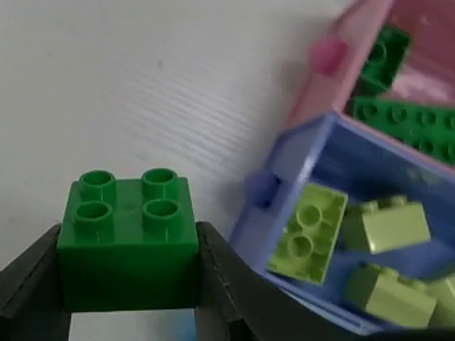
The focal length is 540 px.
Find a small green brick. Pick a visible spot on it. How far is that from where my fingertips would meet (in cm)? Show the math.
Where the fingertips would meet: pixel (134, 235), depth ≈ 14.9 cm
Small green brick: pixel (377, 226), depth ≈ 25.8 cm
Forward = object depth − fingertip depth = 25.8 − 14.9 = 10.9 cm
Right of the fingertips ≈ 11.2 cm
Down from the fingertips ≈ 1.0 cm
Straight-line distance = √(forward² + right² + down²) = √(10.9² + 11.2² + 1.0²) = 15.7 cm
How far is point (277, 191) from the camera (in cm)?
24.1
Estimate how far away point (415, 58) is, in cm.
28.7
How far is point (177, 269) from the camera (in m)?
0.12
